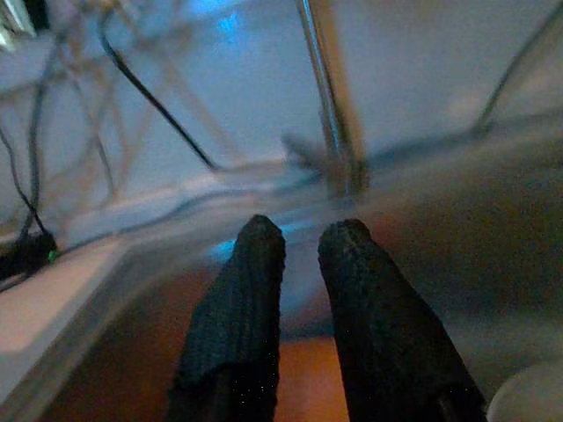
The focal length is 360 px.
<question>Estimate depth: the point at (234,160). Give it in inches. No need to be exact.</question>
<answer>The camera is 17 inches from the point at (234,160).</answer>
<question>Estimate depth: the point at (34,18). Give it in inches. No need to be exact.</question>
<answer>The camera is 16 inches from the point at (34,18).</answer>
<question>Estimate depth: the point at (123,235). Give it in inches. No need to be exact.</question>
<answer>The camera is 18 inches from the point at (123,235).</answer>
